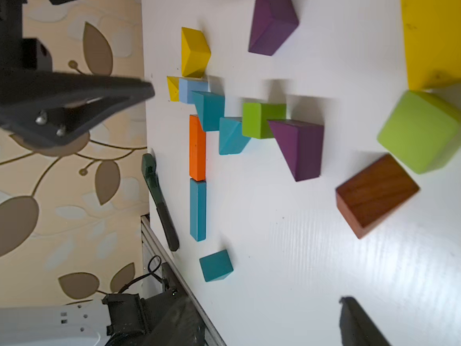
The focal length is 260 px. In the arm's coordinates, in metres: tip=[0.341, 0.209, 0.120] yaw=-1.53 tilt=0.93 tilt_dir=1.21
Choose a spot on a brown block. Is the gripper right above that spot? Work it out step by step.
Brown block: pixel (381, 186)
Where the gripper would land: (407, 232)
Offset right in the image ≈ -0.012 m
Offset up in the image ≈ 0.028 m
Image right, in the arm's axes = (cos(yaw), sin(yaw)) = (cos(-1.53), sin(-1.53)) = (0.041, -0.999)
Image up, in the arm's axes = (-sin(yaw), cos(yaw)) = (0.999, 0.041)
Move = offset right × image right + offset up × image up = -0.012 × (0.041, -0.999) + 0.028 × (0.999, 0.041) = (0.027, 0.013) m
Goal = tip + move = (0.341, 0.209) + (0.027, 0.013) = (0.368, 0.222) m
Distance to move = √(0.027² + 0.013²) = 0.030 m
Lined up (within 0.02 m)? 0.030 ≥ 0.02, so no
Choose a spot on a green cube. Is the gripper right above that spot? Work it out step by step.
Green cube: pixel (426, 131)
Where the gripper would land: (407, 232)
Offset right in the image ≈ 0.016 m
Offset up in the image ≈ 0.060 m
Image right, in the arm's axes = (cos(yaw), sin(yaw)) = (cos(-1.53), sin(-1.53)) = (0.041, -0.999)
Image up, in the arm's axes = (-sin(yaw), cos(yaw)) = (0.999, 0.041)
Move = offset right × image right + offset up × image up = 0.016 × (0.041, -0.999) + 0.060 × (0.999, 0.041) = (0.061, -0.014) m
Goal = tip + move = (0.341, 0.209) + (0.061, -0.014) = (0.402, 0.195) m
Distance to move = √(0.061² + (-0.014)²) = 0.063 m
Lined up (within 0.02 m)? 0.063 ≥ 0.02, so no
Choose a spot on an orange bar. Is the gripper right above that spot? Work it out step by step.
Orange bar: pixel (197, 145)
Where the gripper would land: (407, 232)
Offset right in the image ≈ -0.277 m
Offset up in the image ≈ 0.032 m
Image right, in the arm's axes = (cos(yaw), sin(yaw)) = (cos(-1.53), sin(-1.53)) = (0.041, -0.999)
Image up, in the arm's axes = (-sin(yaw), cos(yaw)) = (0.999, 0.041)
Move = offset right × image right + offset up × image up = -0.277 × (0.041, -0.999) + 0.032 × (0.999, 0.041) = (0.021, 0.278) m
Goal = tip + move = (0.341, 0.209) + (0.021, 0.278) = (0.362, 0.487) m
Distance to move = √(0.021² + 0.278²) = 0.279 m
Lined up (within 0.02 m)? 0.279 ≥ 0.02, so no
